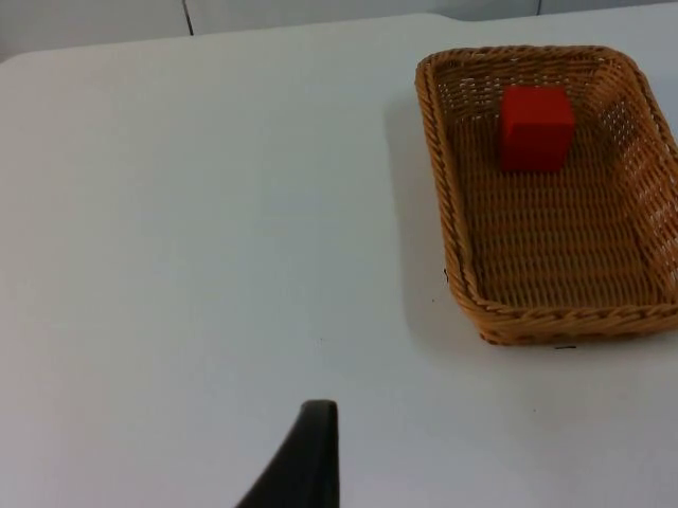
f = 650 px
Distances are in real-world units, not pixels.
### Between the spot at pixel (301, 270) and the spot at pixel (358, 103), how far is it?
Around 21.8 centimeters.

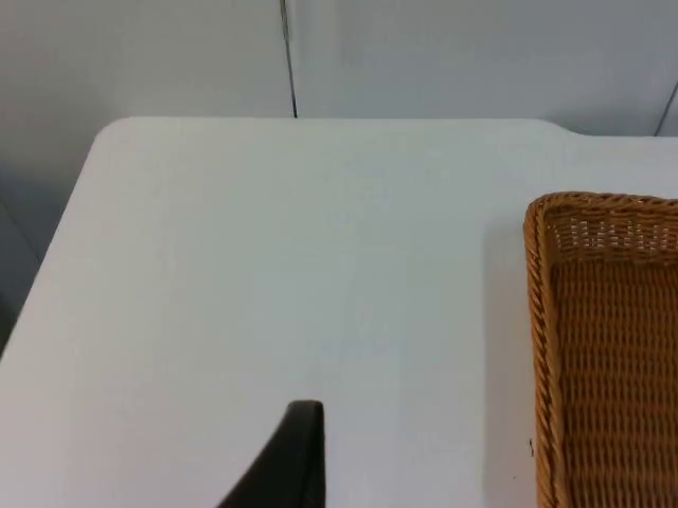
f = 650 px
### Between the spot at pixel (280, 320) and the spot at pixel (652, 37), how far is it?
Around 44.6 centimeters.

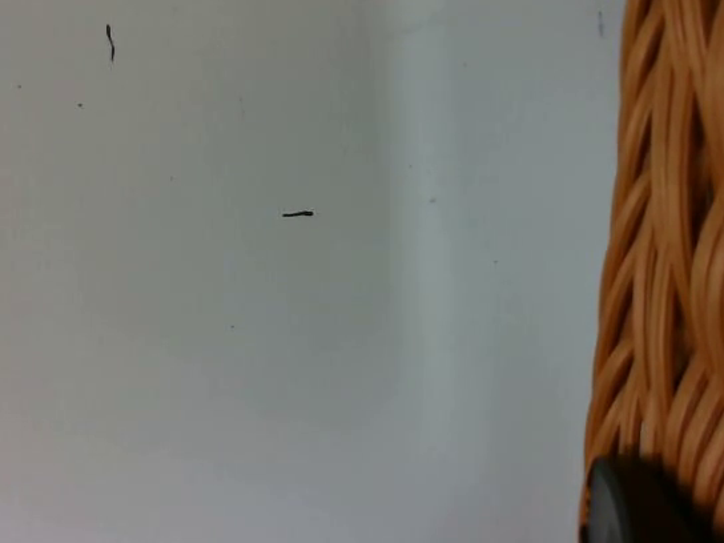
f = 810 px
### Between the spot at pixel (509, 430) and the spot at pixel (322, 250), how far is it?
Around 14.0 centimeters.

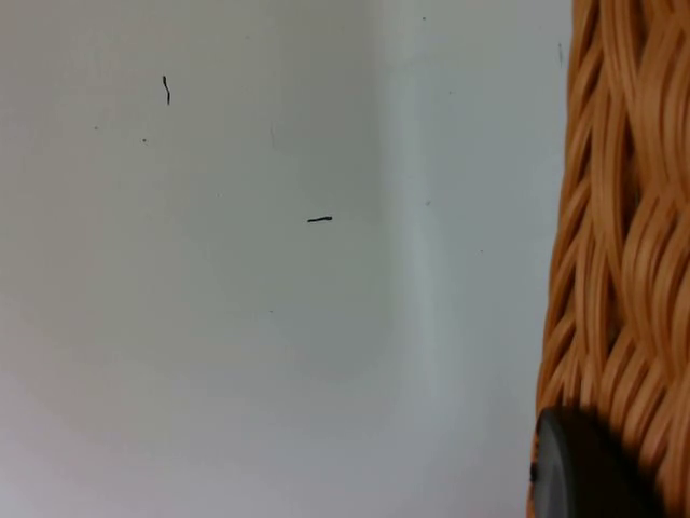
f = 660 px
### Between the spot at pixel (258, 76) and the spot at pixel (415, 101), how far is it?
Around 9.2 centimeters.

